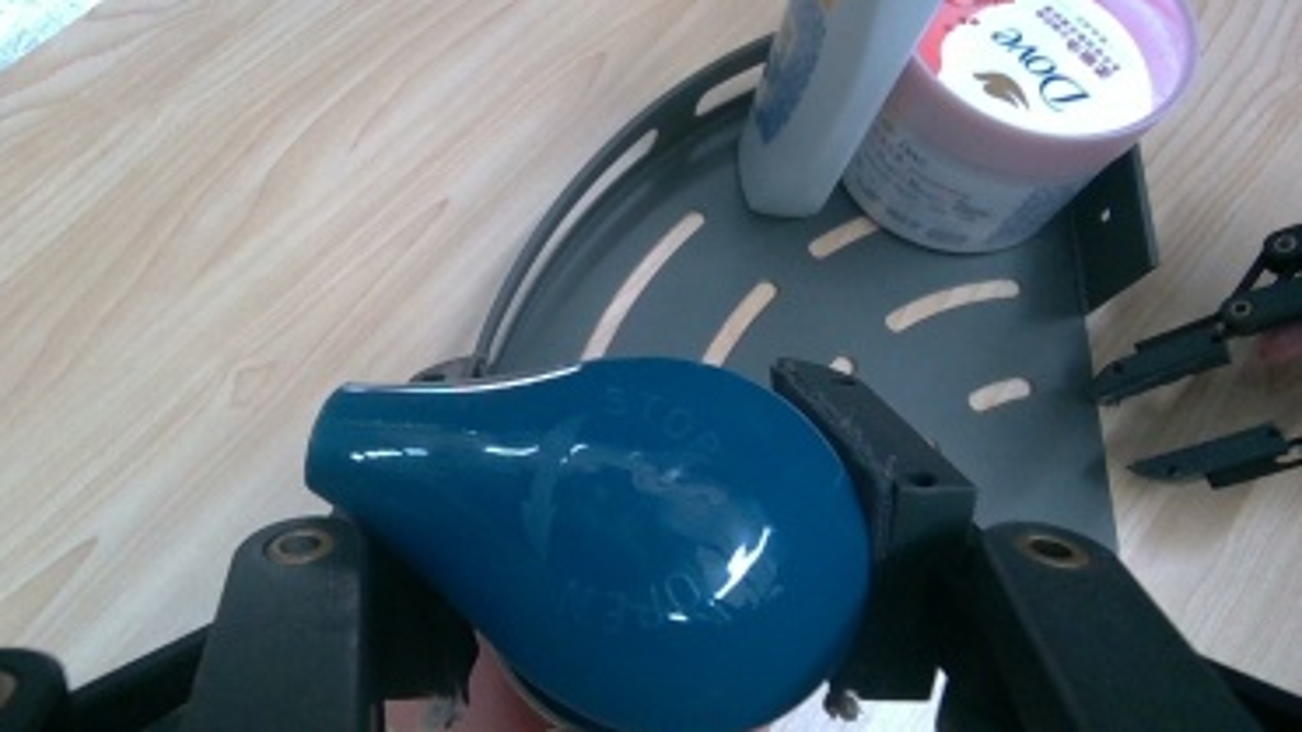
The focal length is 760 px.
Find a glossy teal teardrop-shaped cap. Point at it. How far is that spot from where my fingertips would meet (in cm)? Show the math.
Where the fingertips would meet: at (629, 440), depth: about 11.2 cm
Glossy teal teardrop-shaped cap: at (614, 502), depth: about 7.4 cm
Forward = object depth - fingertip depth = 7.4 - 11.2 = -3.8 cm
Right of the fingertips: about -0.5 cm
Down from the fingertips: about 0.4 cm
Distance = sqrt(forward^2 + right^2 + down^2) = sqrt((-3.8)^2 + (-0.5)^2 + 0.4^2) = 3.9 cm
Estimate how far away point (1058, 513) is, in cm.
26.2
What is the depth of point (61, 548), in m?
0.26
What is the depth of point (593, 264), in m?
0.29
